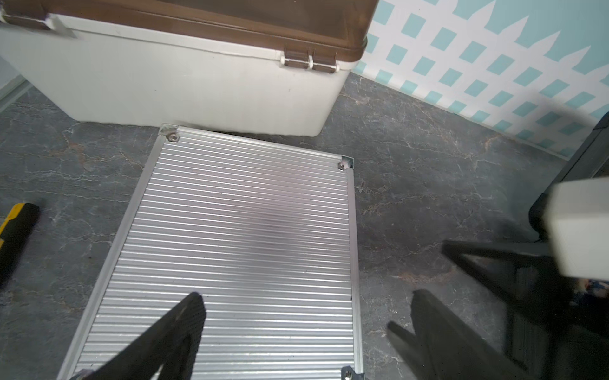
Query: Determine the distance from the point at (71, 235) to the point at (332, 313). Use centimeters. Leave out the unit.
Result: 27.6
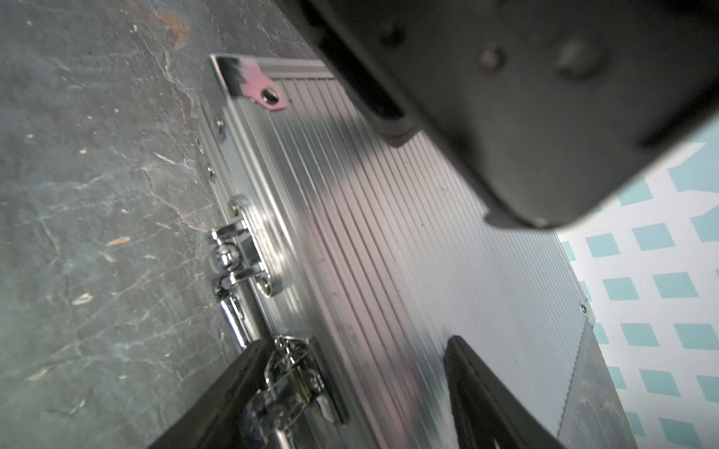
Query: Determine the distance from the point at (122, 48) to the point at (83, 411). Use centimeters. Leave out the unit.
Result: 14.3
